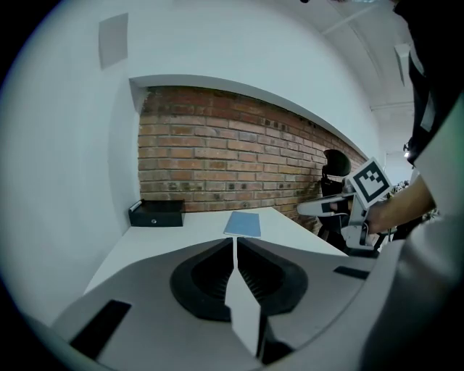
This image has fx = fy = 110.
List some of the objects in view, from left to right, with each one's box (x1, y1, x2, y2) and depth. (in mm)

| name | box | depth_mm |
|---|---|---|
| black metal box | [128, 199, 185, 227] | 378 |
| blue folder | [224, 212, 261, 238] | 508 |

